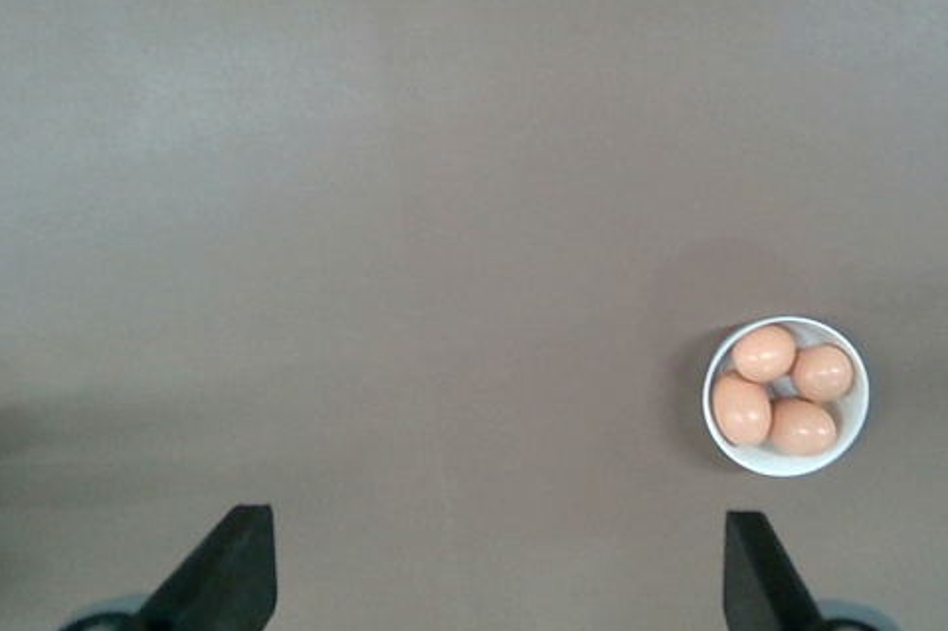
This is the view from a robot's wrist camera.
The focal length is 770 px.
<question>What's the lateral misalignment of the bowl at (x=810, y=333) relative to the jaws?</question>
<answer>Right 20.2 centimeters.</answer>
<question>Please report the left/right offset of the brown egg at (x=739, y=402) from the gripper.</question>
<answer>Right 14.5 centimeters.</answer>
<question>Report the distance the brown egg at (x=739, y=402) lies ahead of the fingertips along the gripper's heading.</question>
<answer>37.5 centimeters.</answer>
